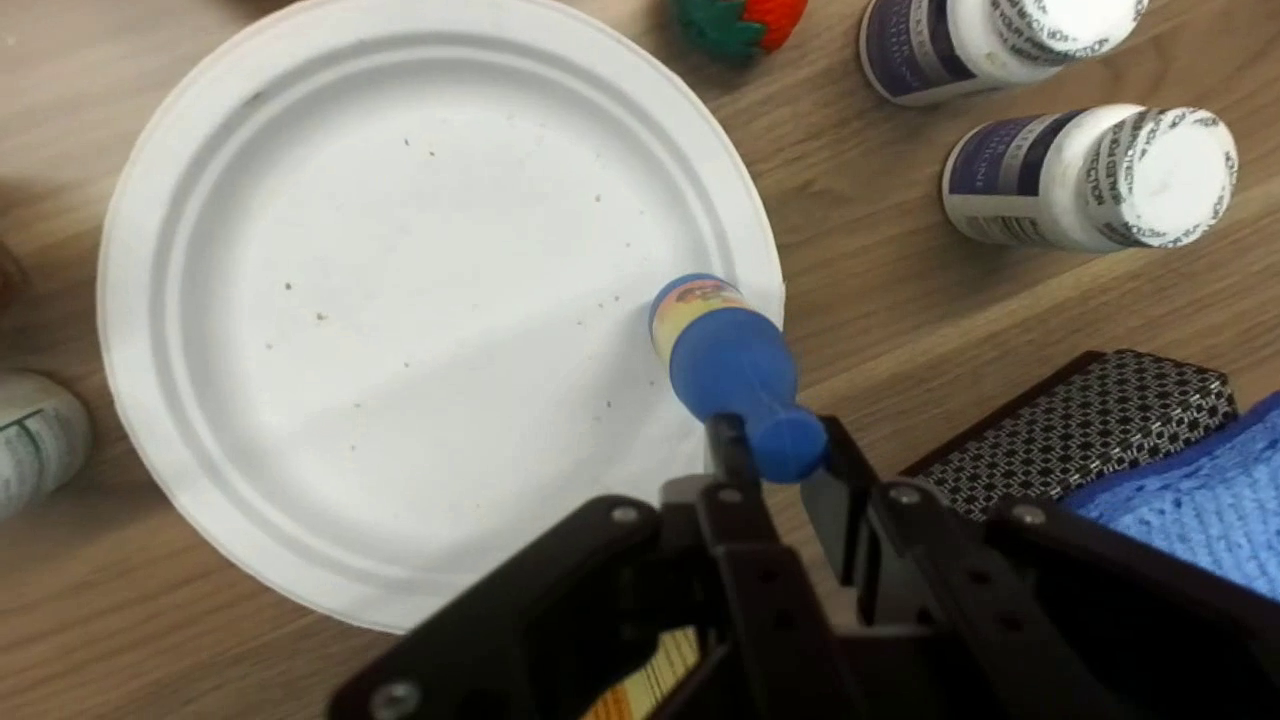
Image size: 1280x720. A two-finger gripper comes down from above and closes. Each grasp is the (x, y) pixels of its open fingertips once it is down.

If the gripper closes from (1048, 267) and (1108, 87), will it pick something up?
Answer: Yes

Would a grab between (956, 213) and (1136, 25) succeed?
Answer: No

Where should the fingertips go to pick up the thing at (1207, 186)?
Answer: [[1077, 281], [1103, 72]]

